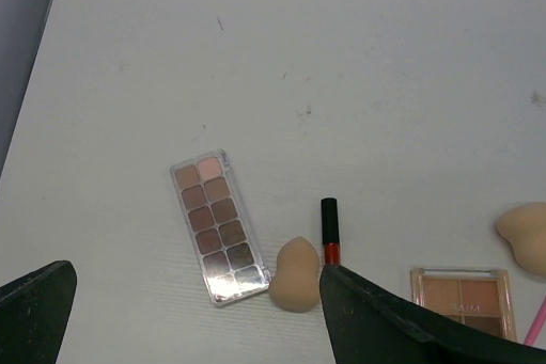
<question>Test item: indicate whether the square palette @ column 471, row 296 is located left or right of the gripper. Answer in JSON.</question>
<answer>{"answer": "right"}</answer>
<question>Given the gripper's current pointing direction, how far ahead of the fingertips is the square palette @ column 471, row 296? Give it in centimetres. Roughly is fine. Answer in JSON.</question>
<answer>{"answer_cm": 7}</answer>
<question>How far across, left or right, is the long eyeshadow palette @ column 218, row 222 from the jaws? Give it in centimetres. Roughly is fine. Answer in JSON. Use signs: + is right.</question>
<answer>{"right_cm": 1}</answer>
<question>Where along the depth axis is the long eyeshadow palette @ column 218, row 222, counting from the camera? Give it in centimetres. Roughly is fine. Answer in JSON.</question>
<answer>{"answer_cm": 35}</answer>
